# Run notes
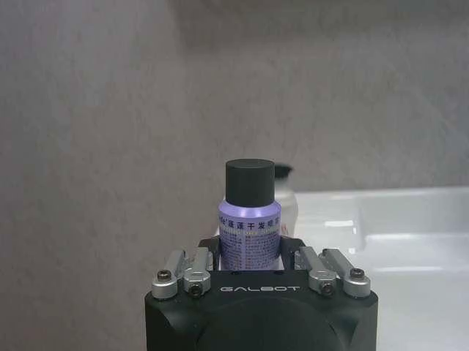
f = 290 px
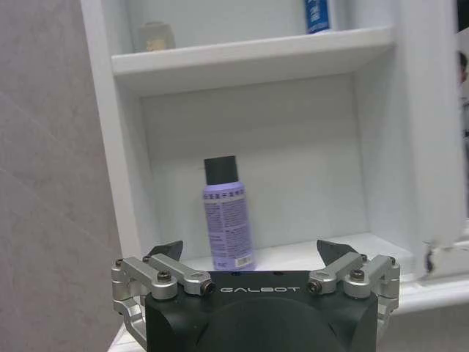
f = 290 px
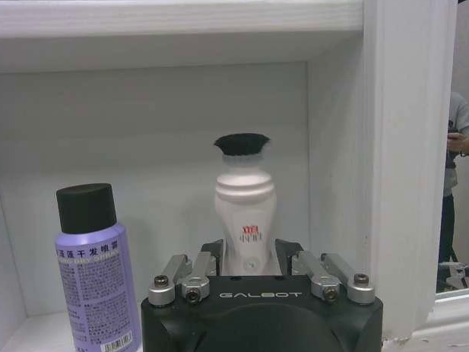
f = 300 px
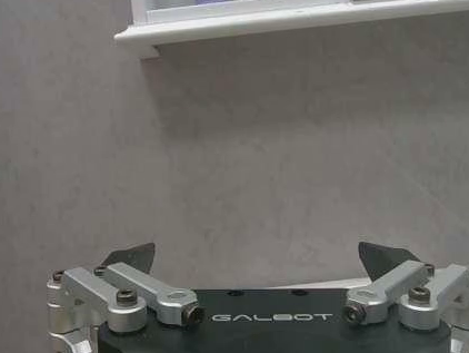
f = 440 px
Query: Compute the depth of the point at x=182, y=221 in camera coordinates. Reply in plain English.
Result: The point at x=182, y=221 sits about 0.675 m away.
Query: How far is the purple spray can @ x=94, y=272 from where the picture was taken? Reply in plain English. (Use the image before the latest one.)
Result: 0.177 m.
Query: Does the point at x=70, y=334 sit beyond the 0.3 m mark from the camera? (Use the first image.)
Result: yes
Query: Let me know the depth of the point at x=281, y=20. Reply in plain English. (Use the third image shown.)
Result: Its depth is about 0.160 m.
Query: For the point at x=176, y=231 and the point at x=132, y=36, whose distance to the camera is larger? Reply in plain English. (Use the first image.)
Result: The point at x=176, y=231 sits farther back.
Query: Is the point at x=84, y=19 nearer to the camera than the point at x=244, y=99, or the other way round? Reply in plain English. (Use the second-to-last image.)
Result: The point at x=84, y=19 is the nearer one.
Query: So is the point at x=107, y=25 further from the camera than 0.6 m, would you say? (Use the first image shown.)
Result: no
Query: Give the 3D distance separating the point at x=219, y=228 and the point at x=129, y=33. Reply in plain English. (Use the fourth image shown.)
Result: ~0.317 m
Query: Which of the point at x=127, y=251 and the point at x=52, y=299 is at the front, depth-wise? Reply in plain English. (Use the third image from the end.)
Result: The point at x=127, y=251 is nearer.
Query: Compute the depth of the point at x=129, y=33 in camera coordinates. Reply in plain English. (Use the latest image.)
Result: Close to 0.505 m.
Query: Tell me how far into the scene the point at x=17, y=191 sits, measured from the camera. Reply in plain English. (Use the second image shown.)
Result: 0.337 m, roughly.
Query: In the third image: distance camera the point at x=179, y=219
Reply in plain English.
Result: That's 0.259 m.
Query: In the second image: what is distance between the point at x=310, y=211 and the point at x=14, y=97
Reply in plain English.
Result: 0.365 m or so.
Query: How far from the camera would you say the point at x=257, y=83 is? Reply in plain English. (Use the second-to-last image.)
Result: That's 0.248 m.
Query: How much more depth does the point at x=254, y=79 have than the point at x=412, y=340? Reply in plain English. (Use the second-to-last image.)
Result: I'd say 0.048 m.
